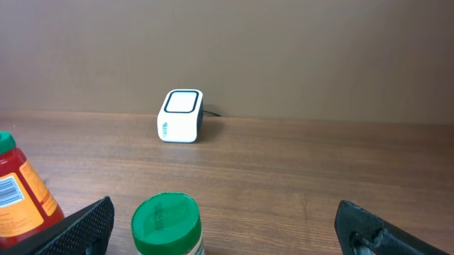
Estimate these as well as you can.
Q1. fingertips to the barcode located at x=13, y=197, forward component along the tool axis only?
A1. 11.1 centimetres.

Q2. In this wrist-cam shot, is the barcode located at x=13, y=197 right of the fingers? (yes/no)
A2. No.

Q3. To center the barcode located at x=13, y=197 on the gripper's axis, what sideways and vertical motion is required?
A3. 22.0 centimetres left, 9.4 centimetres down.

